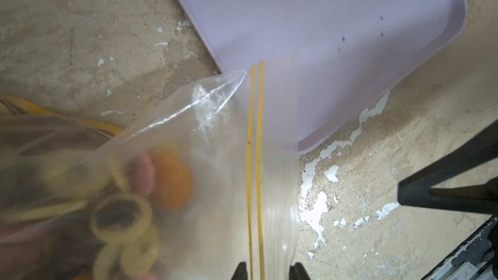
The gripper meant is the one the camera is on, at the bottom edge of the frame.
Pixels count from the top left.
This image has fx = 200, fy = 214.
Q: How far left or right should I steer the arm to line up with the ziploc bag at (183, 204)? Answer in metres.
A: left by 0.07 metres
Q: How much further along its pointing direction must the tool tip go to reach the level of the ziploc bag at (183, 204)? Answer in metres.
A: 0.06 metres
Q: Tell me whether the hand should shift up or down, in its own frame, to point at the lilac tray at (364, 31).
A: up
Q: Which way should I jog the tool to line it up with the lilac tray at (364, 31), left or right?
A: right
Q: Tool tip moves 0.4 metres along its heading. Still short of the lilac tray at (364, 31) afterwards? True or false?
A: false
